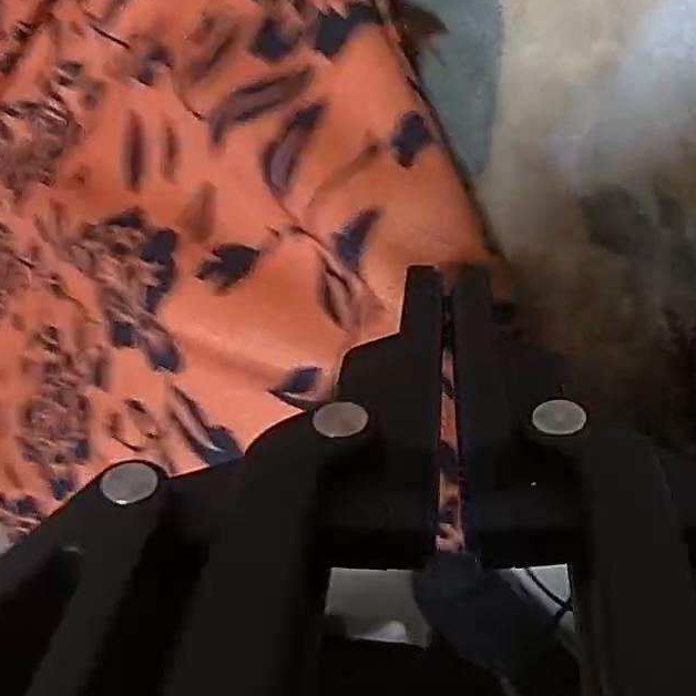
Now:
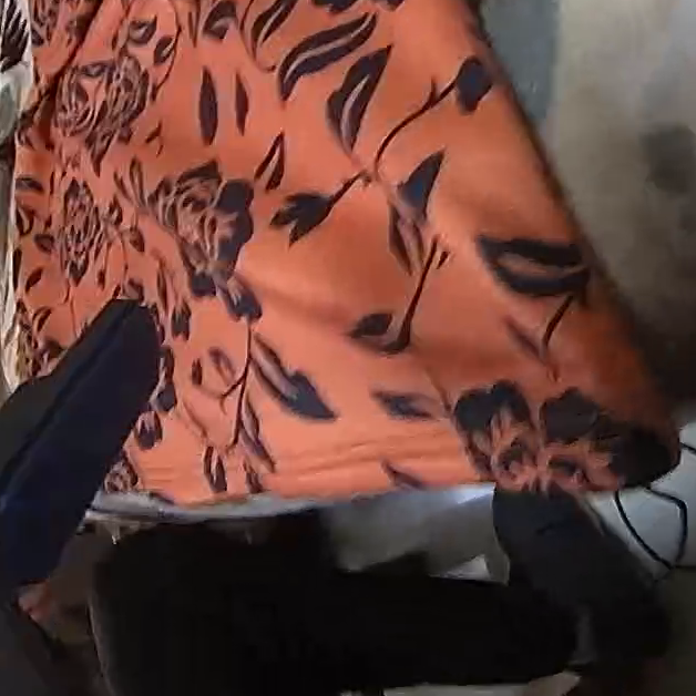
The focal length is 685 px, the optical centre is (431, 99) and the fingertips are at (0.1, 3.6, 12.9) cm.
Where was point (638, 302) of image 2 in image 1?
[575, 362]
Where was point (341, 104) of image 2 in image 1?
[273, 156]
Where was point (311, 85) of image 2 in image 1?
[243, 135]
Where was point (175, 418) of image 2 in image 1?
[89, 469]
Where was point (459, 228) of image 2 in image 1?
[391, 285]
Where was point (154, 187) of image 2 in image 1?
[76, 232]
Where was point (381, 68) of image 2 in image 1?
[316, 120]
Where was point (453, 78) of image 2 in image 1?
[390, 133]
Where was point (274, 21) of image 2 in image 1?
[208, 69]
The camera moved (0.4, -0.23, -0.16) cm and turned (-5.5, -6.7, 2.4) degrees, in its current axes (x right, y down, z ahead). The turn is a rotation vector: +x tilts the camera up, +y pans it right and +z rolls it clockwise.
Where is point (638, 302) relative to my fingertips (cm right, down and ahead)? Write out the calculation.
Same point in image 1: (575, 362)
Lens distortion: too large to triangulate
Depth ≈ 14.3 cm
Right of the camera ≈ 4.6 cm
Down from the camera ≈ 4.5 cm
Offset = (right, down, depth) - fingertips = (4.6, 4.5, 14.3) - (0.1, 3.6, 12.9) = (4.5, 0.9, 1.4) cm
Would closing now pinch that exact spot? maybe
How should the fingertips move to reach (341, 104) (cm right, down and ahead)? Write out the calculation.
Same point in image 1: (273, 156)
Lens distortion: too large to triangulate
Depth ≈ 19.3 cm
Right of the camera = (x - centre x) · depth / focal length = (341 - 431) · 19.3 / 685 = -2.5 cm
Down from the camera = (y - centre y) · depth / focal length = (104 - 99) · 19.3 / 685 = 0.1 cm
Offset = (right, down, depth) - fingertips = (-2.5, 0.1, 19.3) - (0.1, 3.6, 12.9) = (-2.6, -3.5, 6.4) cm
Would closing now pinch that exact spot? no
